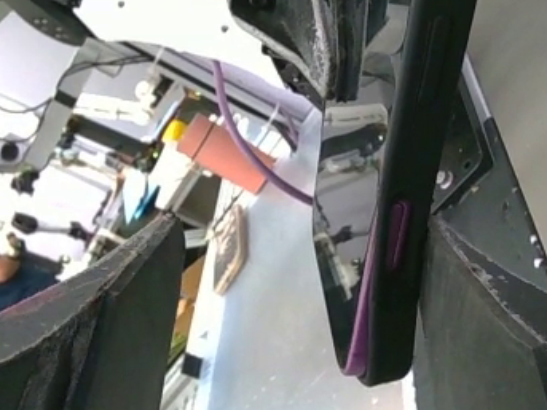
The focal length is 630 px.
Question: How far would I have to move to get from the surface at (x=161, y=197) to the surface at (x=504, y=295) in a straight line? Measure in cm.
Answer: 142.7 cm

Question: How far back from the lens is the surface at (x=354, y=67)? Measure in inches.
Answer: 6.3 in

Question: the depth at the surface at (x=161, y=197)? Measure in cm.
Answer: 149.1 cm

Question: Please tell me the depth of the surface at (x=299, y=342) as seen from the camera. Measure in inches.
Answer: 22.7 in

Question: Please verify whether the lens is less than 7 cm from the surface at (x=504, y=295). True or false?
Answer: False

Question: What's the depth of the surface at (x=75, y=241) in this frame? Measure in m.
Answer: 3.414 m

